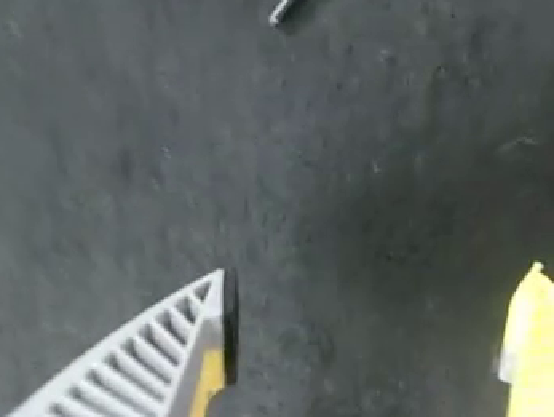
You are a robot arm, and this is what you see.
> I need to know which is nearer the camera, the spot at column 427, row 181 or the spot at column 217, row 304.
That would be the spot at column 217, row 304.
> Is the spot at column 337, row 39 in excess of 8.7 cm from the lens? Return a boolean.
True
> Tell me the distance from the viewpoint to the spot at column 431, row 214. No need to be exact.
Close to 16 cm.
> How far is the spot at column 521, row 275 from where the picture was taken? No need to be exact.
About 16 cm from the camera.
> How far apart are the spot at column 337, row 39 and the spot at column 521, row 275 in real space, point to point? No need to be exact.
My estimate is 6 cm.
